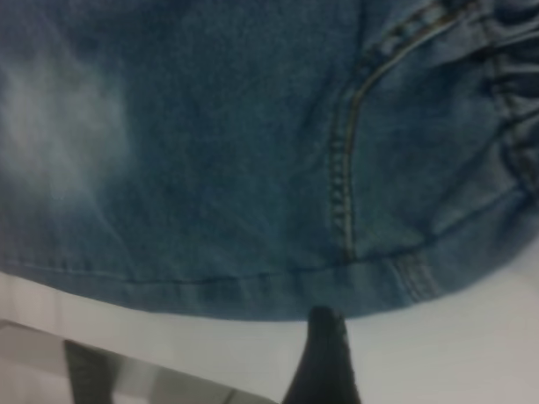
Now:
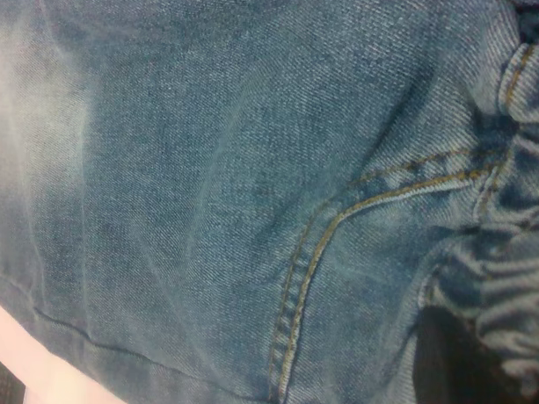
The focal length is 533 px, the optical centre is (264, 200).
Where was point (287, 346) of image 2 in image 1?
[344, 213]
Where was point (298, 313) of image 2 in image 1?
[345, 184]
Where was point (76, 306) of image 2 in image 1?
[163, 264]
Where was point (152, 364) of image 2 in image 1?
[241, 279]
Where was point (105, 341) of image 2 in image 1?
[197, 278]
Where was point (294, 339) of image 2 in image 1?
[347, 205]
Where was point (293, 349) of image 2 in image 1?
[348, 213]
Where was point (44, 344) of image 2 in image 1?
[145, 310]
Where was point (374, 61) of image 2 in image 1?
out of view
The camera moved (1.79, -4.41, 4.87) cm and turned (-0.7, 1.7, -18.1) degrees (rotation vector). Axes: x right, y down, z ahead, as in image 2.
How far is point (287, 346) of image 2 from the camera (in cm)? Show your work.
Match in image 1: (344, 213)
Lens distortion: small
Without the rotation = (344, 213) rotated by (0.7, -1.7, 18.1) degrees = (321, 228)
Disparity in y = 228 - 346 = -118 px
Pixels from centre = 228 - 200 = 28 px
Depth = (focal length · move down - pixels from centre · move ahead) / disparity = (533 · (-4.41) - 28 · 4.87) / (-118) = (-2350.53 - 136.36) / (-118) = -2486.89 / (-118) = 21.1 cm
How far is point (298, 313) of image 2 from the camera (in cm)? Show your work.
Match in image 1: (345, 184)
Lens distortion: small
Without the rotation = (345, 184) rotated by (0.7, -1.7, 18.1) degrees = (331, 201)
Disparity in y = 201 - 313 = -112 px
Pixels from centre = 201 - 200 = 1 px
Depth = (focal length · move down - pixels from centre · move ahead) / disparity = (533 · (-4.41) - 1 · 4.87) / (-112) = (-2350.53 - 4.87) / (-112) = -2355.4 / (-112) = 21.0 cm
